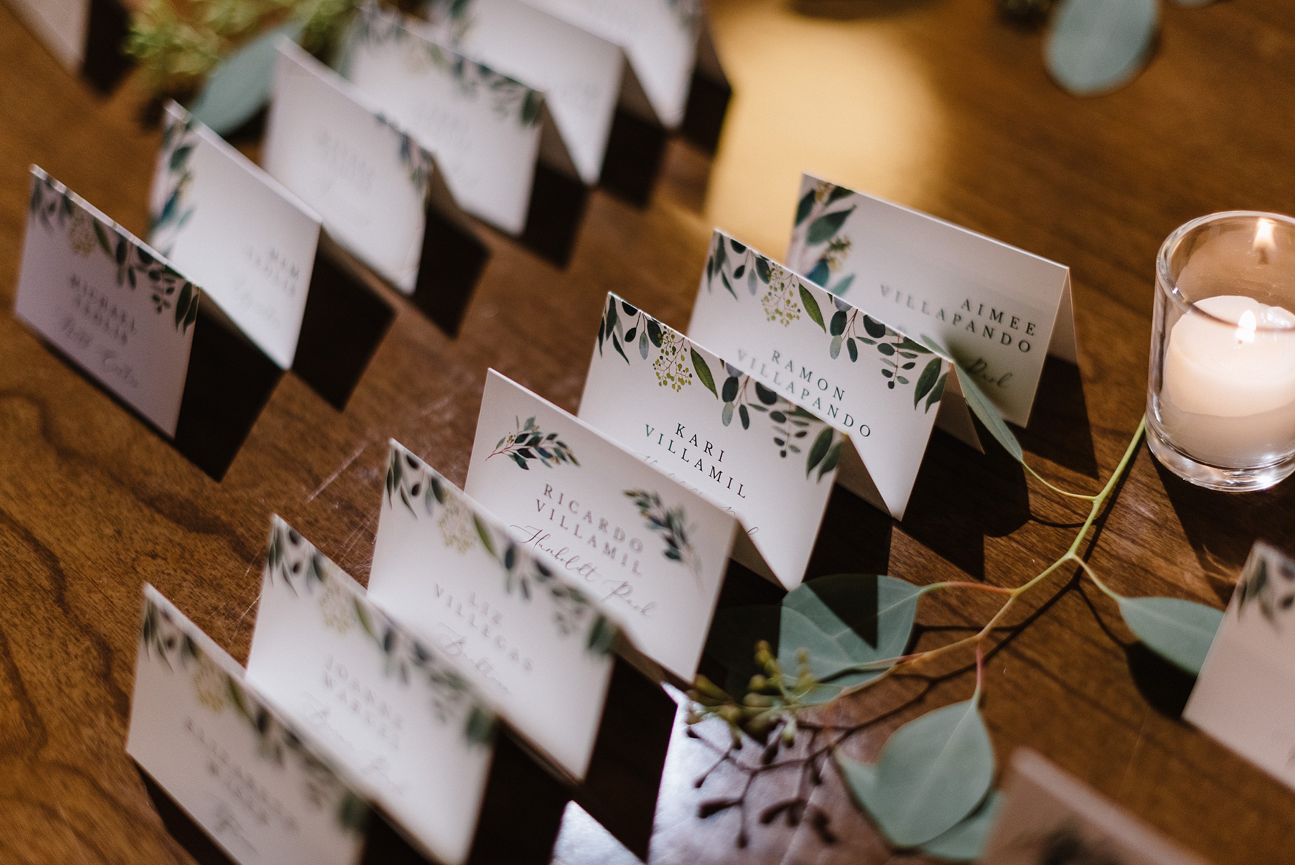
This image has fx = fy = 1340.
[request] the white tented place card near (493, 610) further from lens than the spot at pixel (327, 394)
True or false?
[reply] false
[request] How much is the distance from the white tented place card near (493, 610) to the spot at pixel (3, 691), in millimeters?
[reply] 157 millimeters
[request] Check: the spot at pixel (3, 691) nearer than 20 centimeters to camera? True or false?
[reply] false
